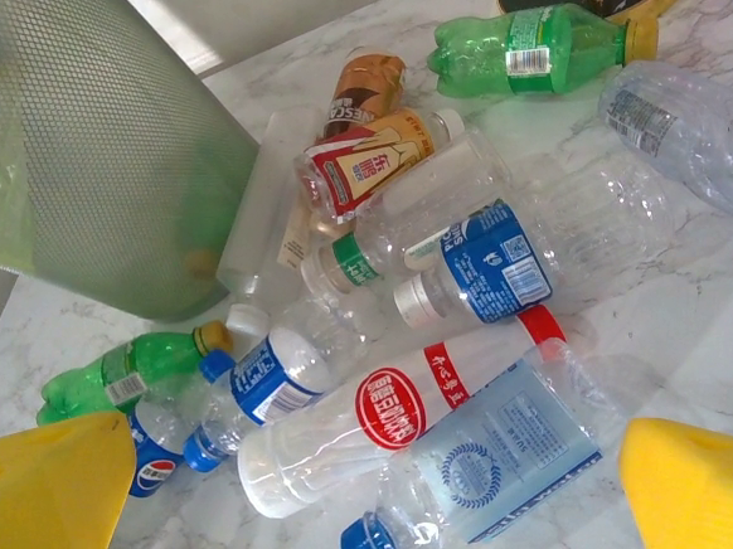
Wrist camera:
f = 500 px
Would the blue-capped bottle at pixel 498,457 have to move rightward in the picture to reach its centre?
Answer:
no
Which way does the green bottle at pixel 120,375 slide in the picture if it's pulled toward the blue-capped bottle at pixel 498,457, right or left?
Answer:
right
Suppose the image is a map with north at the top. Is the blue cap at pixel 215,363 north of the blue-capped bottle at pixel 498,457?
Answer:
yes
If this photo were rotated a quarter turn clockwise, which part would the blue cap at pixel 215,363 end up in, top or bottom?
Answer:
top
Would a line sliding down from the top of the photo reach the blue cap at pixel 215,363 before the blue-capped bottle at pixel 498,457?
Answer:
yes
